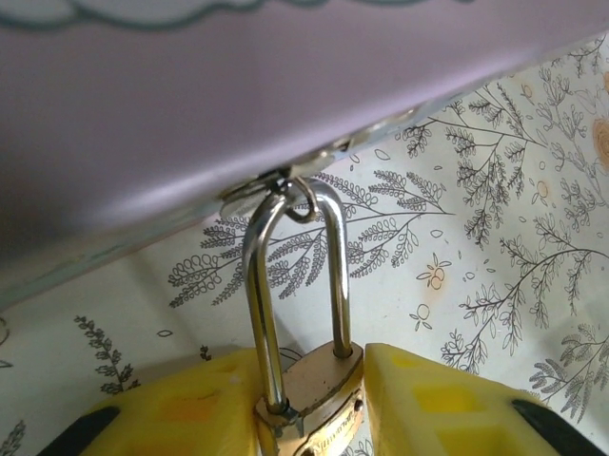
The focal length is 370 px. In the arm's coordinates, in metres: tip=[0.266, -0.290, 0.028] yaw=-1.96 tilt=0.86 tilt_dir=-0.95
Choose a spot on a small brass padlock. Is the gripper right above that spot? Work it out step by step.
Small brass padlock: at (319, 389)
Spot straight below the gripper: (314, 364)
Gap right in the picture ≈ -0.006 m
Gap up in the picture ≈ -0.004 m
Picture right, in the arm's axes = (cos(yaw), sin(yaw)) = (cos(-1.96), sin(-1.96)) = (-0.379, -0.925)
Picture up, in the arm's axes = (-sin(yaw), cos(yaw)) = (0.925, -0.379)
Move = gap right · picture right + gap up · picture up = -0.006 · (-0.379, -0.925) + (-0.004) · (0.925, -0.379) = (-0.001, 0.007) m
Goal = tip + move = (0.266, -0.290) + (-0.001, 0.007) = (0.265, -0.283) m
Distance to move = √((-0.001)² + 0.007²) = 0.007 m
Lined up (within 0.02 m)? 0.007 < 0.02, so yes
